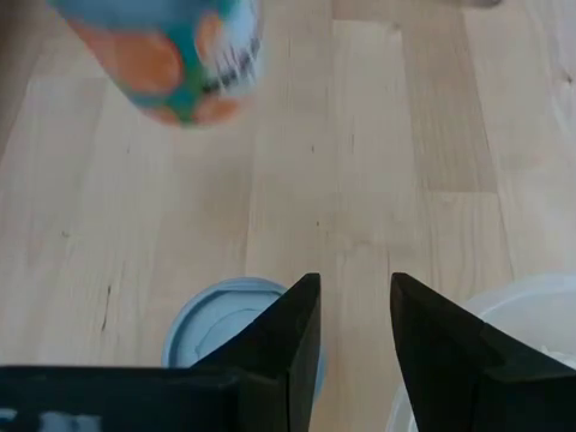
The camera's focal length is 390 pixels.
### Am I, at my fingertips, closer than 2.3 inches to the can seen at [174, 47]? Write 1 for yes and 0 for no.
0

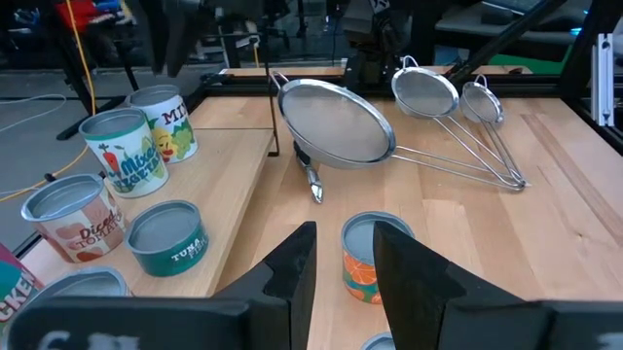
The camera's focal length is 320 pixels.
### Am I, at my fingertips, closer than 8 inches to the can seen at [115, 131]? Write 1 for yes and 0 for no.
0

